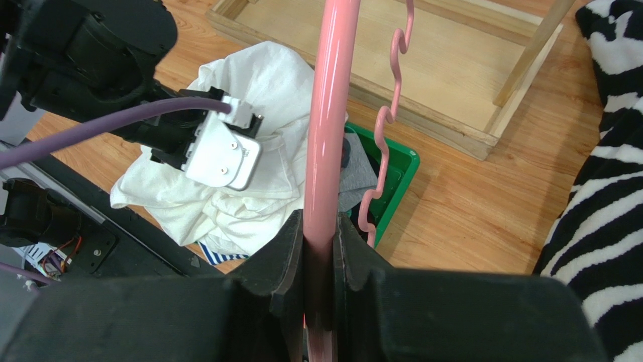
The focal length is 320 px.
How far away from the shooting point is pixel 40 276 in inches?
20.66

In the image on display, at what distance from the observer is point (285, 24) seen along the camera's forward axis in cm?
64.0

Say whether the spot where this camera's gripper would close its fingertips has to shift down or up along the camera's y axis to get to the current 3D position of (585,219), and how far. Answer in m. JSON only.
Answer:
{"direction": "down", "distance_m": 0.029}

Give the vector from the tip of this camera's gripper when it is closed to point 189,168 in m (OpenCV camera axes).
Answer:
(-0.114, -0.027, 0.139)

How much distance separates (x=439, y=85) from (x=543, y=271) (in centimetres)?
31.6

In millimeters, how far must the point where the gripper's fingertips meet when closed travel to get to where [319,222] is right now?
41

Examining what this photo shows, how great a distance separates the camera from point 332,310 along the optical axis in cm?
11.0

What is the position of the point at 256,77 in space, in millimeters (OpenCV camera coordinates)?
(-69, -117, 369)

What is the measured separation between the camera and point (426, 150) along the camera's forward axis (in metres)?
0.514

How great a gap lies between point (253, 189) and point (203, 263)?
26.3cm

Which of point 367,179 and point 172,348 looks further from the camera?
point 367,179

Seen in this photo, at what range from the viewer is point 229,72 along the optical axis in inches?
14.70

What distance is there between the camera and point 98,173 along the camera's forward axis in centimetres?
60.6

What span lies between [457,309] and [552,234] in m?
0.503

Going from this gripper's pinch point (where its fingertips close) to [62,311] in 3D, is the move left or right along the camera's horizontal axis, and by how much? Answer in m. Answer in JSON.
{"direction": "left", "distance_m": 0.025}

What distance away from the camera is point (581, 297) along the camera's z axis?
0.325m

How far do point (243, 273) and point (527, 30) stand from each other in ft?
2.034

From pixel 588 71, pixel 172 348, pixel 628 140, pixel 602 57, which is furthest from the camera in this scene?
pixel 588 71

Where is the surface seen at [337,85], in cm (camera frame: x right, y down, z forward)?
(0.6, -3.0, 10.3)

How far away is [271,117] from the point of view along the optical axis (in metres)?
0.341

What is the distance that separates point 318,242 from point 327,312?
0.026m

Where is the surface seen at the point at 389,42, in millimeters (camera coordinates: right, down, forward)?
(130, -249, 585)

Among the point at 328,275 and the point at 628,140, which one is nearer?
the point at 328,275

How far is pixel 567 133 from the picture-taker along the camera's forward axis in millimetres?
486

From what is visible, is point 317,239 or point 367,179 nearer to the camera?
point 317,239

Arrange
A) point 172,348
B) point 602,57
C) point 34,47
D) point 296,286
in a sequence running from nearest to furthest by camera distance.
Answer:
point 172,348 < point 296,286 < point 34,47 < point 602,57

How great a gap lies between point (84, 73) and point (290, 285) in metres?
0.223
